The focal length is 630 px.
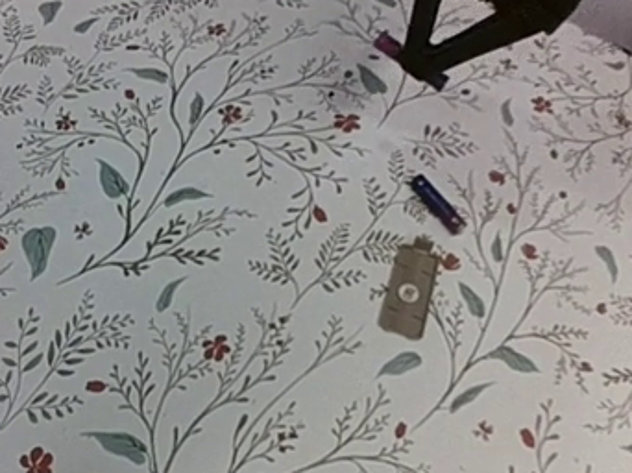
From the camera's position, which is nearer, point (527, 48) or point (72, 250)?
point (72, 250)

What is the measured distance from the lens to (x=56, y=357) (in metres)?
0.288

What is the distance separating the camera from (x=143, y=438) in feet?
0.896

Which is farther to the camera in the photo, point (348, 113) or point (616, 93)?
point (616, 93)

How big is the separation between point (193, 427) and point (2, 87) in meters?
0.271

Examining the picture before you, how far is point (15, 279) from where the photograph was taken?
0.307 meters

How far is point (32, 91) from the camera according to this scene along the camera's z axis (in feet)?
1.271

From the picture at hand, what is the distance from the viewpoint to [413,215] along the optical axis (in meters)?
0.374

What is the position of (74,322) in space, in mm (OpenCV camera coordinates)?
(-122, 43, 300)

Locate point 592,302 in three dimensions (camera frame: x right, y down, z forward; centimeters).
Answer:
(17.0, 3.7, 36.1)

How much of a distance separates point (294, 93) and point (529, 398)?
0.796 feet

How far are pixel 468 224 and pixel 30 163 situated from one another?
0.879 ft

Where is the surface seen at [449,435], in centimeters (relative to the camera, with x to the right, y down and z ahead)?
(6.9, 9.7, 30.0)

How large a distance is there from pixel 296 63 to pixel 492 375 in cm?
25.0

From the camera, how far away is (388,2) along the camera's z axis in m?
0.502

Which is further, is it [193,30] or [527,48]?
[527,48]

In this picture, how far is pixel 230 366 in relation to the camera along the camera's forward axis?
301mm

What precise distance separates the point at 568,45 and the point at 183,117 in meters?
0.346

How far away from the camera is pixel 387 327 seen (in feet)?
1.074

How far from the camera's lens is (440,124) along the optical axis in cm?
42.4

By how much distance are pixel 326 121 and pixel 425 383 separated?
0.601 feet

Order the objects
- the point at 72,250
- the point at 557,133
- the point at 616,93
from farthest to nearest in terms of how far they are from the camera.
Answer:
1. the point at 616,93
2. the point at 557,133
3. the point at 72,250

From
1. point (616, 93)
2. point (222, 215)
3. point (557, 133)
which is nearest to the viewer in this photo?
point (222, 215)
